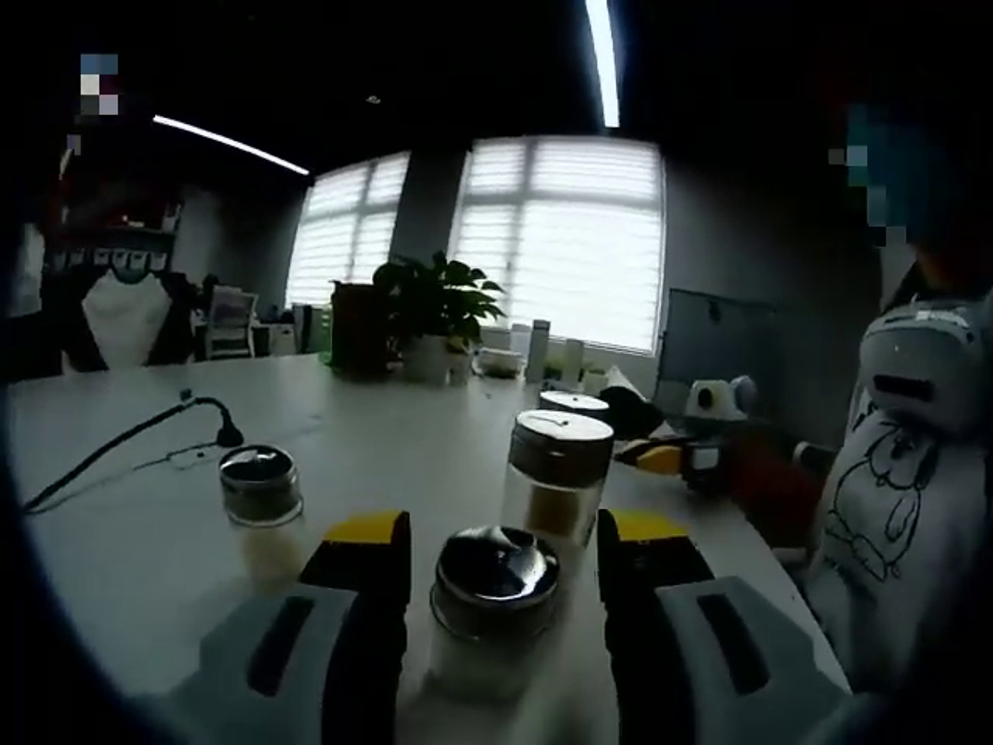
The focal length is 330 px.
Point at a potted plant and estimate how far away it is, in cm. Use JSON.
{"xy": [439, 301], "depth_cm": 88.5}
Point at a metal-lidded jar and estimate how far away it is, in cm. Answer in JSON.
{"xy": [494, 589], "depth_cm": 8.6}
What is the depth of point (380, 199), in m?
2.949
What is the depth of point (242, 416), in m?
0.372
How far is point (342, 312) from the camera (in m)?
0.886
